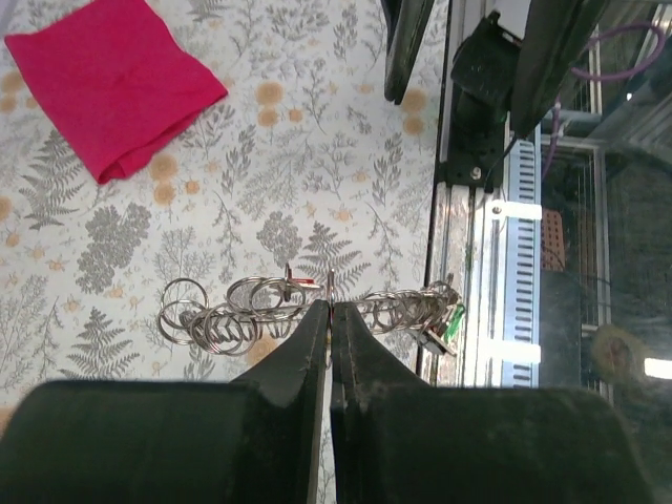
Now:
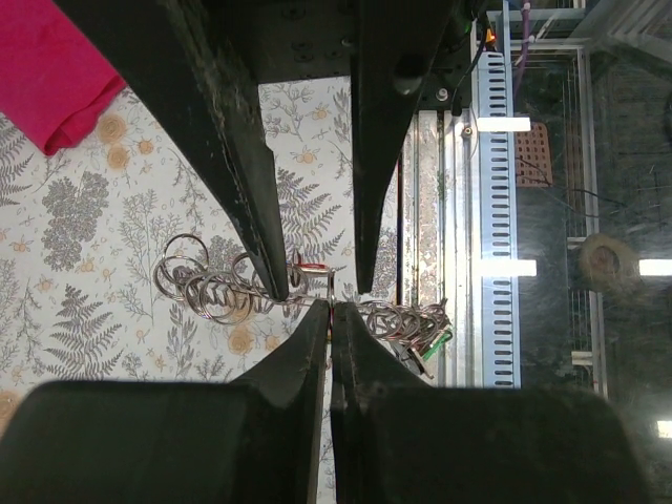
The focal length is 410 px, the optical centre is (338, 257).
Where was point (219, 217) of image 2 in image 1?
[252, 261]
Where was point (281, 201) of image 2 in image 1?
[314, 252]
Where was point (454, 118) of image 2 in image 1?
[485, 195]
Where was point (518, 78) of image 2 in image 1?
[546, 166]
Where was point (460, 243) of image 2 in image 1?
[483, 313]
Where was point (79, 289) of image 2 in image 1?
[104, 313]
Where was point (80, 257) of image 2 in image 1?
[111, 282]
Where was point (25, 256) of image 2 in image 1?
[59, 275]
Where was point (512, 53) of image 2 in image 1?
[542, 145]
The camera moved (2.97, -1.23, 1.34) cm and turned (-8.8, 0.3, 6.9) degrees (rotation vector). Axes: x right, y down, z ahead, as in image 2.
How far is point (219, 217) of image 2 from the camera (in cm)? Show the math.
In image 1: (252, 261)
Lens distortion: small
With the camera's turn undone = (252, 261) rotated by (8.8, -0.3, -6.9) degrees = (246, 208)
Disparity in x = 246 - 219 = 27 px
Pixels from centre = 246 - 338 = -92 px
Depth = (focal length * move right - pixels from centre * move ahead) / disparity = (410 * 2.97 - (-92) * 1.34) / 27 = (1217.7 - (-123.28)) / 27 = 1340.98 / 27 = 49.7 cm
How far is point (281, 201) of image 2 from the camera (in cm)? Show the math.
In image 1: (314, 252)
Lens distortion: small
With the camera's turn undone = (314, 252) rotated by (8.8, -0.3, -6.9) degrees = (307, 192)
Disparity in x = 307 - 281 = 26 px
Pixels from centre = 307 - 338 = -31 px
Depth = (focal length * move right - pixels from centre * move ahead) / disparity = (410 * 2.97 - (-31) * 1.34) / 26 = (1217.7 - (-41.54)) / 26 = 1259.24 / 26 = 48.4 cm
